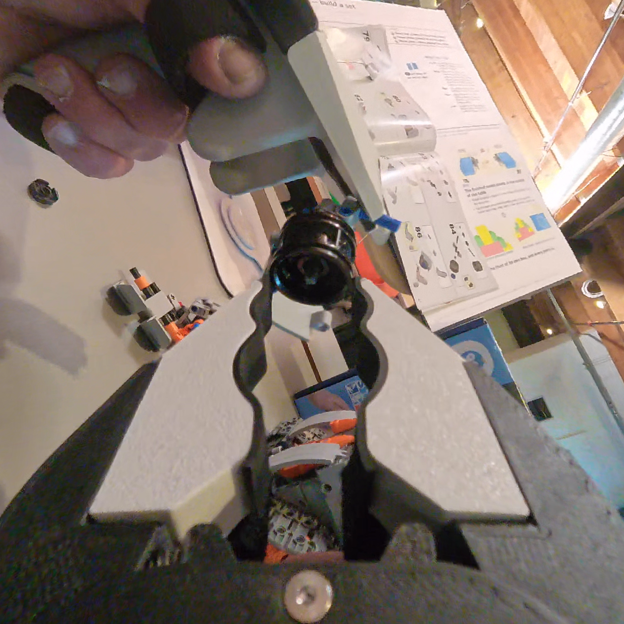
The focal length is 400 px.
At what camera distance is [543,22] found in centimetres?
426.1

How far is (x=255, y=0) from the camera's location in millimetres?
138

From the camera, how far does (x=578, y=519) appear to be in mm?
61

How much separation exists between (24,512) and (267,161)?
15.4 centimetres

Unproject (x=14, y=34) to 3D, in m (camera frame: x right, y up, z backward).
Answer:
(-0.114, 0.106, -0.155)

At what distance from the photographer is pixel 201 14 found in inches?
5.24

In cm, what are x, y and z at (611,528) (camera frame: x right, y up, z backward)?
(4.6, -3.3, -6.0)

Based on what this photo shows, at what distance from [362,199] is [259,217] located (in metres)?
0.506

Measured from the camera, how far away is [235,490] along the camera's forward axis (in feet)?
0.225

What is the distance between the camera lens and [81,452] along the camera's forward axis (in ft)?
0.232

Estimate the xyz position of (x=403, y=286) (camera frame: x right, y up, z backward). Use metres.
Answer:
(0.095, 0.027, -0.419)

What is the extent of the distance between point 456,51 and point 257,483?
68.9cm

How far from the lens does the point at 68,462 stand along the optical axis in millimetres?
69

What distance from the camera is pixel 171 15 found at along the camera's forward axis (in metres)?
0.133

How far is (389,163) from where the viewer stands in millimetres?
440

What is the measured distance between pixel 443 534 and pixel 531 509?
0.015m

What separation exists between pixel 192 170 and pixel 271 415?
293 mm
